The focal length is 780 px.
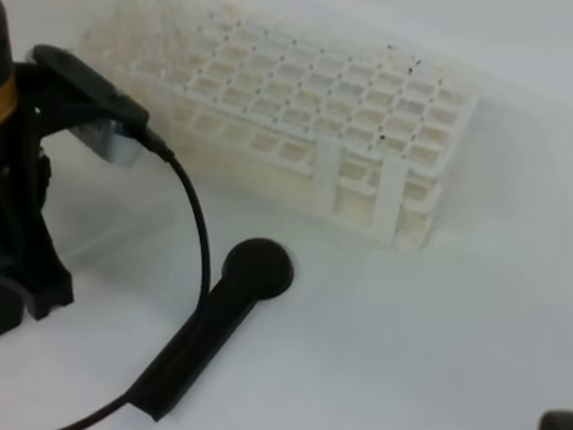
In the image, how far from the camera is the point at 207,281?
0.418 meters

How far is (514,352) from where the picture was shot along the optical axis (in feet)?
1.319

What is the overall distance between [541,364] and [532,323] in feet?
0.080

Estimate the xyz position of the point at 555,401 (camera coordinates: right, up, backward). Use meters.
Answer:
(0.132, -0.092, -0.386)

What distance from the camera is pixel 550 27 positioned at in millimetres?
509

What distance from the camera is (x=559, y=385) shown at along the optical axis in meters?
0.390

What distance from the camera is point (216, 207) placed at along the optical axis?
1.478 ft

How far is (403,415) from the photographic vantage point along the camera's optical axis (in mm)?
379

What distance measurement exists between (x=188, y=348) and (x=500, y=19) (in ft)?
0.981

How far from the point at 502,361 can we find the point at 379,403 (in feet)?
0.227

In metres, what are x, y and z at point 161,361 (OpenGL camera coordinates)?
(-0.061, -0.071, -0.378)

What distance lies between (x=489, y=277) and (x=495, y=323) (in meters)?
0.030

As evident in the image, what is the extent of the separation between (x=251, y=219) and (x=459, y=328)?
130 millimetres

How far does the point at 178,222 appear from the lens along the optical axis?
0.443m

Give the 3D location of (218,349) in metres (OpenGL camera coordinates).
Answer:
(-0.034, -0.067, -0.388)

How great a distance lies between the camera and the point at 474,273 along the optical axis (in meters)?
0.433

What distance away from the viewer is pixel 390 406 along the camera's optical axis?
0.382 m
